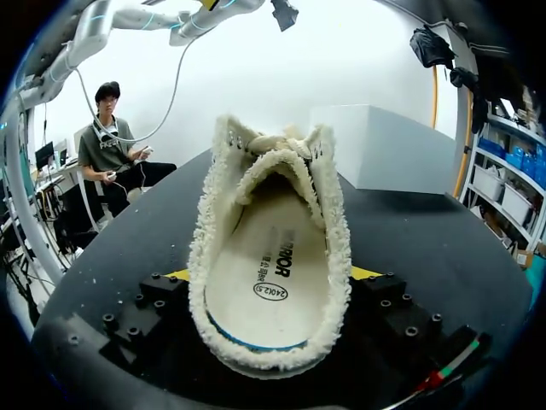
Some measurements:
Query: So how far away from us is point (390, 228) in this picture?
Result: 17.6 cm
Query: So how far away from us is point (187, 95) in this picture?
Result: 122.3 cm
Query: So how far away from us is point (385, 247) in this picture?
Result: 14.8 cm
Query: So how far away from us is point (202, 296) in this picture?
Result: 6.7 cm
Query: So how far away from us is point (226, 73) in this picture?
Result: 114.4 cm
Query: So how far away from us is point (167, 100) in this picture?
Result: 121.2 cm
